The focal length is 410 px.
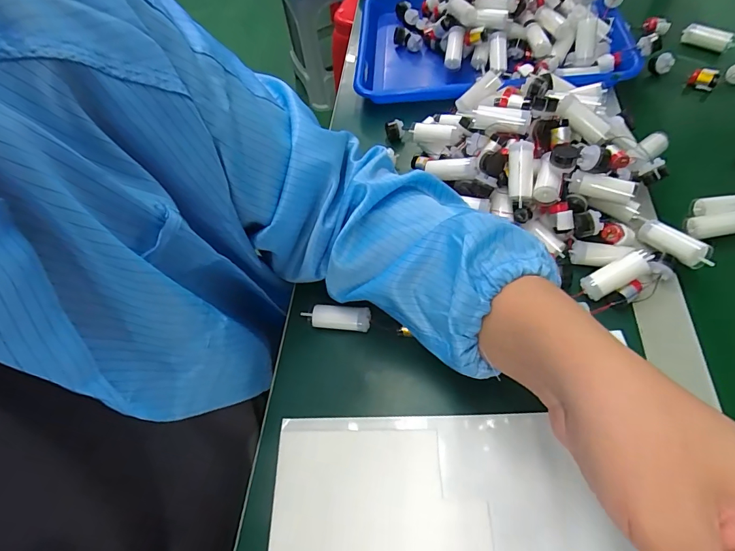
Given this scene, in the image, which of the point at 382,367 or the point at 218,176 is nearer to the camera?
the point at 218,176

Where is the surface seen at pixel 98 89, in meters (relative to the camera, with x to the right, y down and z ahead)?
(-0.116, -0.080, 0.173)

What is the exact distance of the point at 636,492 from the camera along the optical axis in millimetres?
157

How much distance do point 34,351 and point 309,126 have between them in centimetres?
19.6

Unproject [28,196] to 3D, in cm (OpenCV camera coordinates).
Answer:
(-12.8, -3.0, 15.4)

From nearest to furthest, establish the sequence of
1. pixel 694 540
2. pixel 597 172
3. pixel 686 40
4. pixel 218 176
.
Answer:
pixel 694 540, pixel 218 176, pixel 597 172, pixel 686 40

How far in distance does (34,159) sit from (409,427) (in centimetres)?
27.2

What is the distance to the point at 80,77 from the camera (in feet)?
0.547

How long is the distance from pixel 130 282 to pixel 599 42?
55.8 cm

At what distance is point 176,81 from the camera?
0.646 ft

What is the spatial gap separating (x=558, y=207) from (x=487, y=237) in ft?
0.494

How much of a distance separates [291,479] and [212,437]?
6.8 centimetres

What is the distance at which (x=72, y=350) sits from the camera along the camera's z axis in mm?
176

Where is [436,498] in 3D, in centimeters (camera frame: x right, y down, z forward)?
(4.8, 15.4, 28.6)

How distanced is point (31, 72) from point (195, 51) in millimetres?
82

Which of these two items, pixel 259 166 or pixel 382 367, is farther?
pixel 382 367

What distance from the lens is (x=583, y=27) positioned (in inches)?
18.15

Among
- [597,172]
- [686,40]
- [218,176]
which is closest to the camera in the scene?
[218,176]

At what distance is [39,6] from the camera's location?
0.511 feet

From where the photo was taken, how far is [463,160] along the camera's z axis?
384 mm

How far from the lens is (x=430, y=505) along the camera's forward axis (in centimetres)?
28.5

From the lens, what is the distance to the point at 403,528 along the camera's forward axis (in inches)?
11.08

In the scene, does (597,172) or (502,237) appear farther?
(597,172)
